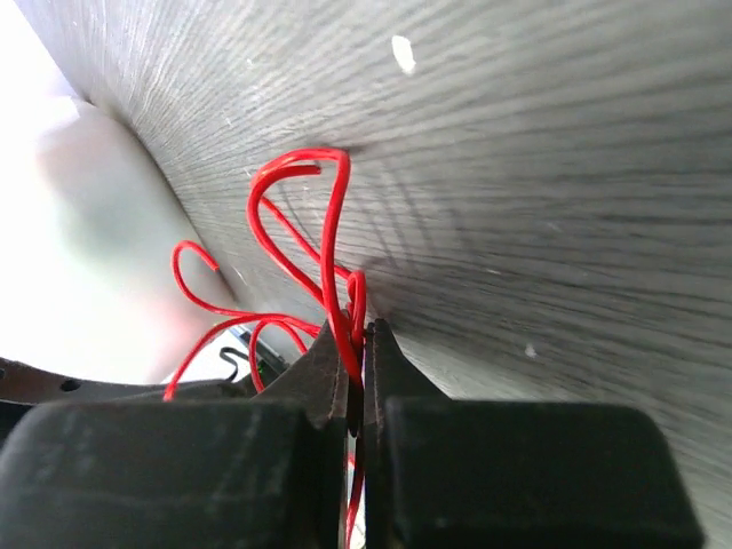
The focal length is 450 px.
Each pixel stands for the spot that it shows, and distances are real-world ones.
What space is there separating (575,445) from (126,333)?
37.4 centimetres

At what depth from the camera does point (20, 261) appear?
0.285 meters

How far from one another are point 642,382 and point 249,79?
119 millimetres

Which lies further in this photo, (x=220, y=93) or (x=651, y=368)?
(x=220, y=93)

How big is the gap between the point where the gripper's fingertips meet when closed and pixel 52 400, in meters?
0.143

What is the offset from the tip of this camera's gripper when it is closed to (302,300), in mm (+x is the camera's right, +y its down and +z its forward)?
(-29, -5, 72)

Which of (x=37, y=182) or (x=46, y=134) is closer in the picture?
(x=37, y=182)

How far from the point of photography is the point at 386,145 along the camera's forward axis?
9.3 centimetres

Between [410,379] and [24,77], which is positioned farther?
[24,77]

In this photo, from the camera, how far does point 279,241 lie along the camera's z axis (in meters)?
0.195

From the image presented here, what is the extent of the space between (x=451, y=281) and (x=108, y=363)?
1.092 feet

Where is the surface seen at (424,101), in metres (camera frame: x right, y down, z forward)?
(0.010, -0.029, 0.076)

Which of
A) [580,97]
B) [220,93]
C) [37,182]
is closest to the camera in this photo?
[580,97]

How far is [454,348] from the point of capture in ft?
0.394

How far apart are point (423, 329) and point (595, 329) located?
0.059 metres

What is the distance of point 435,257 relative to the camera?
102 millimetres

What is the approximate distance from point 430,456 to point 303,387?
5.5cm

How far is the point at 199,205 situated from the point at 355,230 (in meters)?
0.204

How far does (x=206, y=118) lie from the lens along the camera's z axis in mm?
177

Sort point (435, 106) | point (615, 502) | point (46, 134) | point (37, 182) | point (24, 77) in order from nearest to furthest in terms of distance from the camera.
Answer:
point (615, 502) < point (435, 106) < point (37, 182) < point (46, 134) < point (24, 77)

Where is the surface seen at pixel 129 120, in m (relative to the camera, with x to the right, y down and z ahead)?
(-0.175, -0.113, 0.327)

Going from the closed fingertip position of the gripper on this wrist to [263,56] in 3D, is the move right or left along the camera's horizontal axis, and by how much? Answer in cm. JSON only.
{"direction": "left", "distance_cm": 2.3}

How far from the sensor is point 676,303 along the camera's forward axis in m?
0.060

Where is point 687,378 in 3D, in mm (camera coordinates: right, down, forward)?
(47, 15, 66)

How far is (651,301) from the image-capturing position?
0.063 metres

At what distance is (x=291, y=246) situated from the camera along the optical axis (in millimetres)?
185

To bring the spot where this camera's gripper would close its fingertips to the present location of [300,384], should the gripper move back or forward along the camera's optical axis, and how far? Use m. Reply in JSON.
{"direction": "back", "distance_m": 0.061}
